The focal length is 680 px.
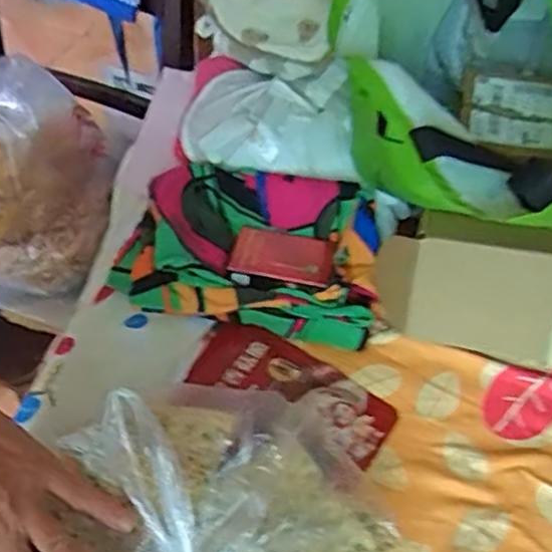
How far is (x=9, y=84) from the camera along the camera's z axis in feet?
2.494

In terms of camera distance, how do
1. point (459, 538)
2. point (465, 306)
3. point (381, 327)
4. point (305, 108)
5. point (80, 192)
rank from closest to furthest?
point (459, 538) < point (465, 306) < point (381, 327) < point (305, 108) < point (80, 192)

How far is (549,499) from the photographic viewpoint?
0.501 m

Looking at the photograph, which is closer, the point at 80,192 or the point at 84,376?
the point at 84,376

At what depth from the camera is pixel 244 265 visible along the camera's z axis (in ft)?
1.941

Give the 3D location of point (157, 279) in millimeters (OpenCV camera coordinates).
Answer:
(-96, 4, 566)

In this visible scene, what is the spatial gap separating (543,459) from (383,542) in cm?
17.4

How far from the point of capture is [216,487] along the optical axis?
42.6 cm

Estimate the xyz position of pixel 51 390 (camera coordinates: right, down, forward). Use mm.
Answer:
(-181, 95, 566)

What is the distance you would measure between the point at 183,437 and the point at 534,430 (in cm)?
28.6

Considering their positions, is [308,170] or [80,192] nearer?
[308,170]

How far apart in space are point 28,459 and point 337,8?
0.372 m

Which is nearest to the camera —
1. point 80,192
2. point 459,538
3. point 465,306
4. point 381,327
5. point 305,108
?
point 459,538

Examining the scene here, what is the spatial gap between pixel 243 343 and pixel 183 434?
137mm

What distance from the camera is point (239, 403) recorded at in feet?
1.534

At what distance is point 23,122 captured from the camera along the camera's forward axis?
0.754m

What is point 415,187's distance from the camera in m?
0.548

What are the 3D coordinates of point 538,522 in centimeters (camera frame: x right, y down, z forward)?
(19.7, 18.5, 49.1)

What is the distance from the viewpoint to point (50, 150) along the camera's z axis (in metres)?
0.778

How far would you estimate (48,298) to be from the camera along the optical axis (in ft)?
2.654

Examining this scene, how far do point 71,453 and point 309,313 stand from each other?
0.715ft

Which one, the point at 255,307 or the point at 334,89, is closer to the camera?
the point at 255,307

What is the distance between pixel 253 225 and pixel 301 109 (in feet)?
0.407
